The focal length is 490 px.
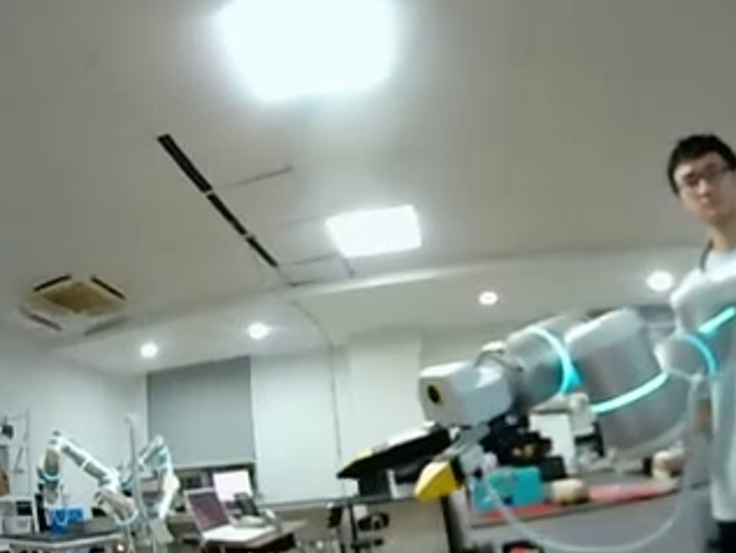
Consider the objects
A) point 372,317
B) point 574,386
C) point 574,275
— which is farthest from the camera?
point 372,317

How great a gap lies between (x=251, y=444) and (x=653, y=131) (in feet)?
15.81

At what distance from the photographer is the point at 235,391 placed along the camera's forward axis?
538.0cm

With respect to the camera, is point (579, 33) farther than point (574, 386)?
Yes

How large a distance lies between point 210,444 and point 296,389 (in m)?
1.32

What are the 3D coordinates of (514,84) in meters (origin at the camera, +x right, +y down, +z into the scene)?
(0.628, -0.935, 2.161)

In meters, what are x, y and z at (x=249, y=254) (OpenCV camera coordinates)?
(-0.900, -0.186, 3.650)

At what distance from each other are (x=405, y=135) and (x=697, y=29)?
153.0 cm

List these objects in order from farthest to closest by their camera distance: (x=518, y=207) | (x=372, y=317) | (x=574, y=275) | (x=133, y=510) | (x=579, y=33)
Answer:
1. (x=372, y=317)
2. (x=574, y=275)
3. (x=518, y=207)
4. (x=133, y=510)
5. (x=579, y=33)

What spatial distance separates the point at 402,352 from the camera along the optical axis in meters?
4.97

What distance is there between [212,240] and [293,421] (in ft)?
8.08

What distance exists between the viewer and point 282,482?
4942mm

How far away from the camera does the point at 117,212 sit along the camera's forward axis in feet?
9.39

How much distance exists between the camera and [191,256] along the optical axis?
3545 mm

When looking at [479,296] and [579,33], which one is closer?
[579,33]

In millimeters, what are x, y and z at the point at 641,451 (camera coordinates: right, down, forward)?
(311, 200, 477)

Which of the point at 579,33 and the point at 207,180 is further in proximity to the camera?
the point at 207,180

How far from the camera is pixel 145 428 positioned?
564.4cm

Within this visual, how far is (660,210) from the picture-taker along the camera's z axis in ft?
10.69

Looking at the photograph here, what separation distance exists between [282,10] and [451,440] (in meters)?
1.75

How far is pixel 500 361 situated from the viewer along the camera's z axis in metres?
0.56

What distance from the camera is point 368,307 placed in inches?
179.43

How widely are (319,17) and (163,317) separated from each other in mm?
3335
